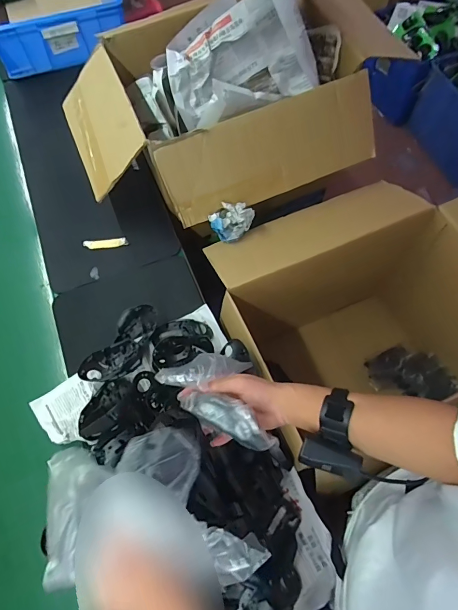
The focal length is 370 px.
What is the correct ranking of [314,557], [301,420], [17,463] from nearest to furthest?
[301,420]
[314,557]
[17,463]

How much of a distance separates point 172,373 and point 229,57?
71.8 cm

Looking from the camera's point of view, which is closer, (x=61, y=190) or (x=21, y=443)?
(x=21, y=443)

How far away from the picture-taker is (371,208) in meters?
0.82

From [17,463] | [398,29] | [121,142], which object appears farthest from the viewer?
[398,29]

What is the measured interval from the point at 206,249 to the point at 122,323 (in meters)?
0.25

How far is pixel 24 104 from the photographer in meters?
1.14

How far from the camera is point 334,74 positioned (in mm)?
861

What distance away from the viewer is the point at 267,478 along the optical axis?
60.7 cm

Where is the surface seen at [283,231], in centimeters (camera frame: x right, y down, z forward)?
(12.7, -17.0, 86.1)

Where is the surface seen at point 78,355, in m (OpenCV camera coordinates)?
(-0.301, 0.102, 0.744)

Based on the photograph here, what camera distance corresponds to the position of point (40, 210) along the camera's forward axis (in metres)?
0.90

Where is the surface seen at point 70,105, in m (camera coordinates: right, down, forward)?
(-0.389, -0.490, 0.916)

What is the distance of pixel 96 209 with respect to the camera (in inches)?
35.49

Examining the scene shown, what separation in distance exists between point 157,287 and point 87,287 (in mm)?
152

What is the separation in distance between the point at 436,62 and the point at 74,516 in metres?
1.98

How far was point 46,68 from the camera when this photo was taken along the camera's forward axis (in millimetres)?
1121

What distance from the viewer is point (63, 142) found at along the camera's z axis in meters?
1.02

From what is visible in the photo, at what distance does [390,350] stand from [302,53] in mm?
734

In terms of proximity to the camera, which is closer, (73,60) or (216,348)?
(216,348)

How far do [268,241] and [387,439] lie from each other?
1.782ft

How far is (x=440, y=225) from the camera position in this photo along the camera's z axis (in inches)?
31.19

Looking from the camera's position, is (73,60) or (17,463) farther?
(73,60)
